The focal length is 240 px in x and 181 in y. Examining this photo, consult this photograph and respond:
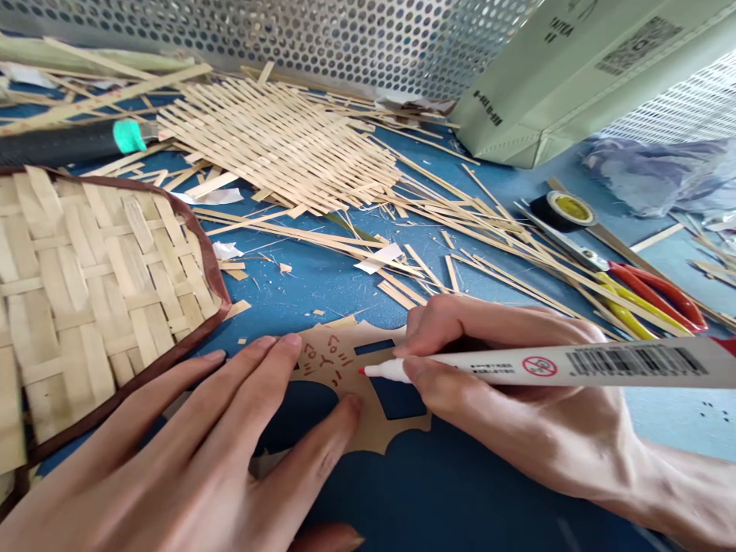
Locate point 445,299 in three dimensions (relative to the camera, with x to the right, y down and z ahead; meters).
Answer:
(0.033, 0.014, 0.123)

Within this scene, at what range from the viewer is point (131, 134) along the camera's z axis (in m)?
0.142

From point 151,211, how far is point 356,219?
15.9 centimetres

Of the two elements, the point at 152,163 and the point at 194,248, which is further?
the point at 152,163

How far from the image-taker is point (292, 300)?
158mm

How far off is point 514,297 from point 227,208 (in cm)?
26.3

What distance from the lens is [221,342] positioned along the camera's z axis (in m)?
0.125

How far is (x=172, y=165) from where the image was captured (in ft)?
0.545

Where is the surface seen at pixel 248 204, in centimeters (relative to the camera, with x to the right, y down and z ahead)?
(-9.7, -7.9, 18.1)

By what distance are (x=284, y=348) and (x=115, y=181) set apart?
0.569 feet

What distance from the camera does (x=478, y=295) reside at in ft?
0.780

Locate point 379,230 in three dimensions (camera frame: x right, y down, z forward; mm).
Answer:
(8, -55, 228)

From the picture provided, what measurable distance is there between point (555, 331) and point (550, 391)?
29 millimetres

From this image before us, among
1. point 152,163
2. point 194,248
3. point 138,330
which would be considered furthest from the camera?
point 152,163

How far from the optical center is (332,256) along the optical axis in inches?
7.54

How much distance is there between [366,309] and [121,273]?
0.158 metres

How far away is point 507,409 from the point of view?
10.1 cm

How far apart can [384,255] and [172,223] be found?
0.516 ft

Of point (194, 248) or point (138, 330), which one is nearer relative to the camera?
point (138, 330)

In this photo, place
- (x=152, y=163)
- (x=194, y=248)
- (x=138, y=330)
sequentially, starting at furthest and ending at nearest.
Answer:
(x=152, y=163), (x=194, y=248), (x=138, y=330)

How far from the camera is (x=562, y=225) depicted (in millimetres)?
357

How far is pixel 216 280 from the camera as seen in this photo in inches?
4.98
